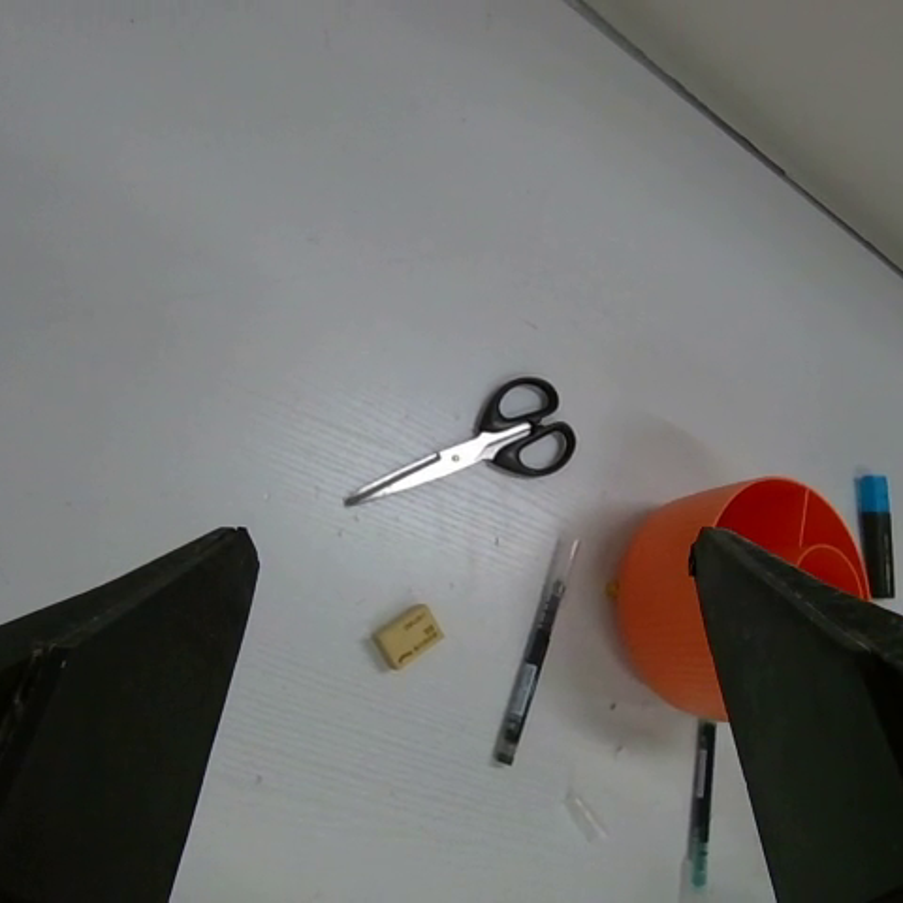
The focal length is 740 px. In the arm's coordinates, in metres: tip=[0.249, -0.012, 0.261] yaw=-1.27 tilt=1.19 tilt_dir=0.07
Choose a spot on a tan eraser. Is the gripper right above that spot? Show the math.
Tan eraser: pixel (414, 631)
Going straight down, the gripper lands at: (242, 601)
Error right in the picture ≈ 0.090 m
Error up in the picture ≈ -0.014 m
Picture right, in the arm's axes = (cos(yaw), sin(yaw)) = (cos(-1.27), sin(-1.27)) = (0.296, -0.955)
Picture up, in the arm's axes = (-sin(yaw), cos(yaw)) = (0.955, 0.296)
Move = error right · picture right + error up · picture up = 0.090 · (0.296, -0.955) + (-0.014) · (0.955, 0.296) = (0.013, -0.090) m
Goal = tip + move = (0.249, -0.012) + (0.013, -0.090) = (0.262, -0.102) m
Length of the move = √(0.013² + (-0.090)²) = 0.091 m
Lined up (within 0.02 m)? 0.091 ≥ 0.02, so no
